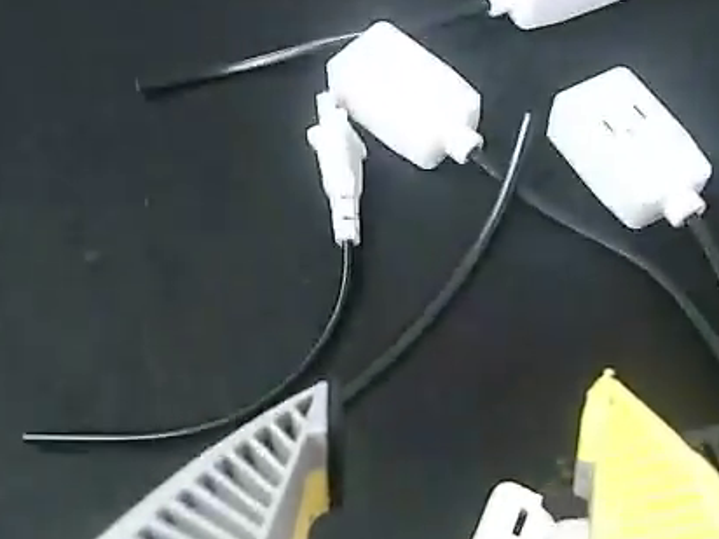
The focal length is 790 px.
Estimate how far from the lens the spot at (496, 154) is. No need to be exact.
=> 270mm.
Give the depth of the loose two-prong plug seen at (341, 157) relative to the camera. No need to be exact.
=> 255mm.
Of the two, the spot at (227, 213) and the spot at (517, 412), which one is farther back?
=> The spot at (227, 213).
